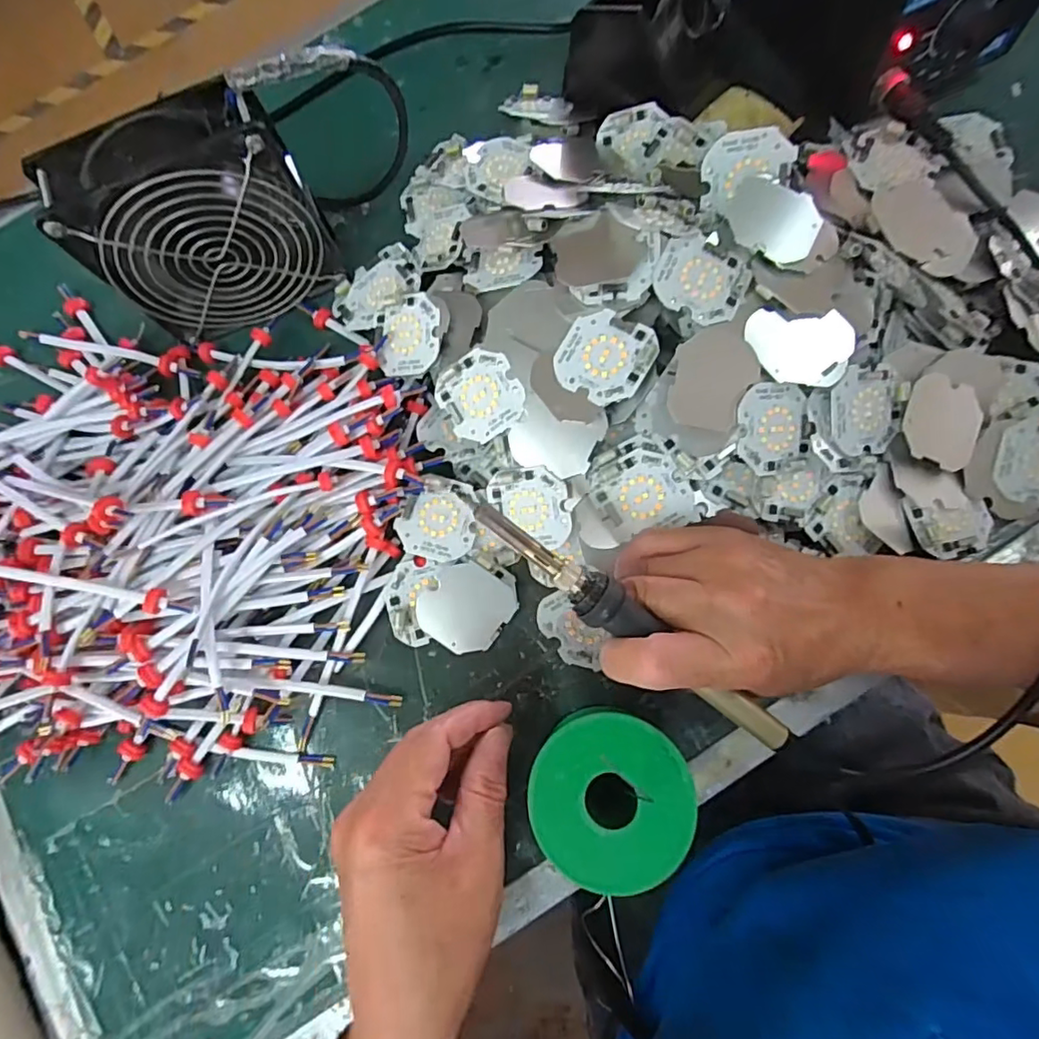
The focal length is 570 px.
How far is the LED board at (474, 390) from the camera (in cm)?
32.2
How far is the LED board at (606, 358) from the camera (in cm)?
30.1
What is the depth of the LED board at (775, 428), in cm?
29.9
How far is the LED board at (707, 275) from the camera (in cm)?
29.8
